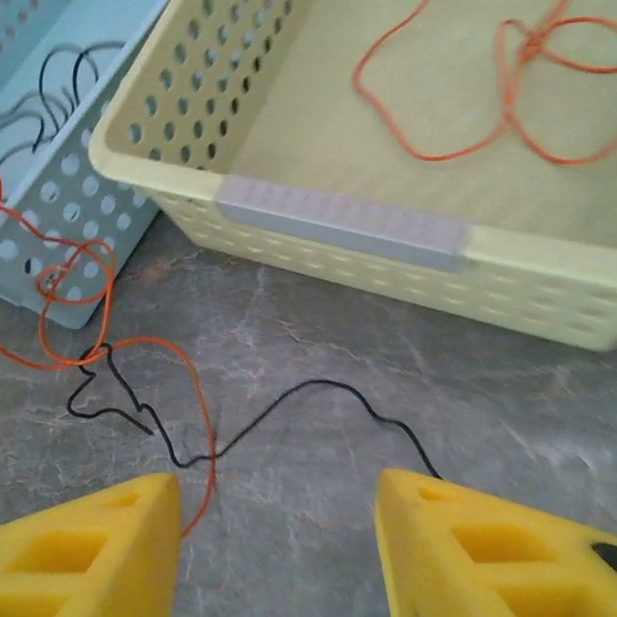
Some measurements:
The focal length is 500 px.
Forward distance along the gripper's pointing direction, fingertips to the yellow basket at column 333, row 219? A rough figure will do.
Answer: Around 8 cm to go.
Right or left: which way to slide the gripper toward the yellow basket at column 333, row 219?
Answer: The yellow basket at column 333, row 219? right.
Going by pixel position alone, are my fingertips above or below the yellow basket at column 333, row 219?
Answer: The fingertips appear below the yellow basket at column 333, row 219 in the photo.
